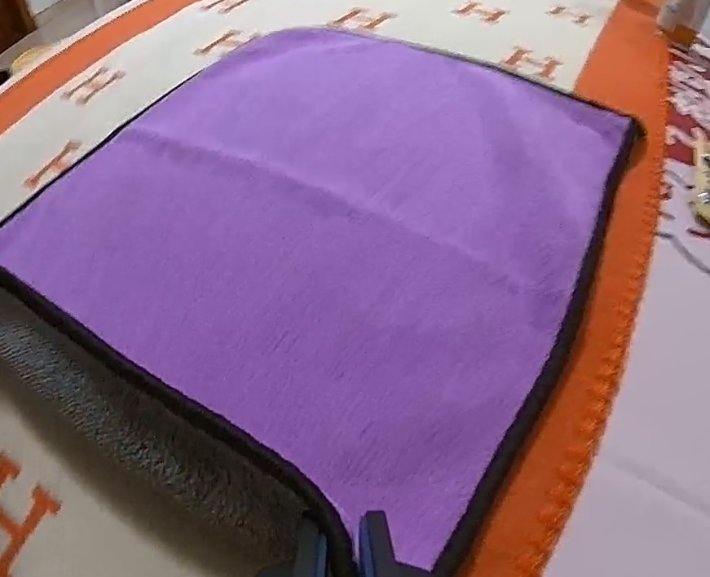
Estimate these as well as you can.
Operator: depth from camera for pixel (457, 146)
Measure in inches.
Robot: Maybe 10.6 in.
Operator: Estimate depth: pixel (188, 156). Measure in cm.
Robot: Looks like 26.9 cm.
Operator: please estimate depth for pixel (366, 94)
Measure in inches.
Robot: Estimated at 12.0 in.
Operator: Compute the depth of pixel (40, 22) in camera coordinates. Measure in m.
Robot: It's about 2.578 m away.
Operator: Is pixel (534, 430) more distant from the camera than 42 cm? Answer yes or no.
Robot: no
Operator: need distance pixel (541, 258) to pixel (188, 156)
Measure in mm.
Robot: I'd say 195 mm.
